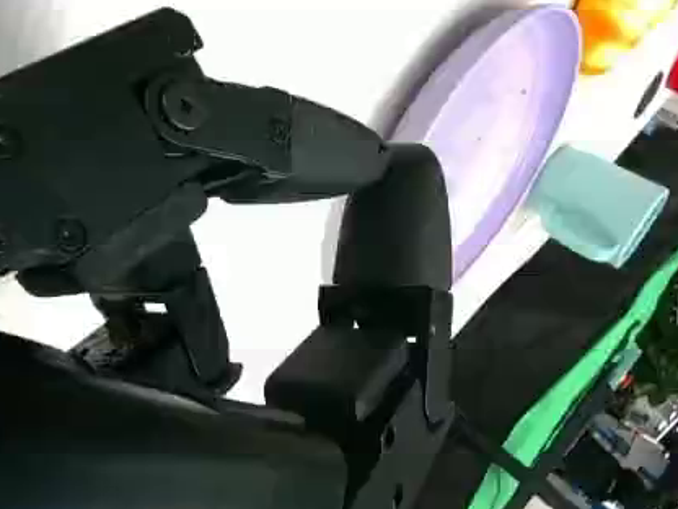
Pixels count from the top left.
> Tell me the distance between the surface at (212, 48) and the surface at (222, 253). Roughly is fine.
8 cm.
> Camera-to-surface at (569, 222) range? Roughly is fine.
53 cm.
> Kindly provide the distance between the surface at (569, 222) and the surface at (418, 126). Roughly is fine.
29 cm.
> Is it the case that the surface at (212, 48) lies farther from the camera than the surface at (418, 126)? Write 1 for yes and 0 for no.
0
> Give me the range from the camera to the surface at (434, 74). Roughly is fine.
29 cm.
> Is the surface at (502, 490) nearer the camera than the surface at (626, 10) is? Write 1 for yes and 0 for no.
0
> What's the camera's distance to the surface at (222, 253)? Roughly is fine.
25 cm.
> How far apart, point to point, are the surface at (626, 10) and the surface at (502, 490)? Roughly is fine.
71 cm.
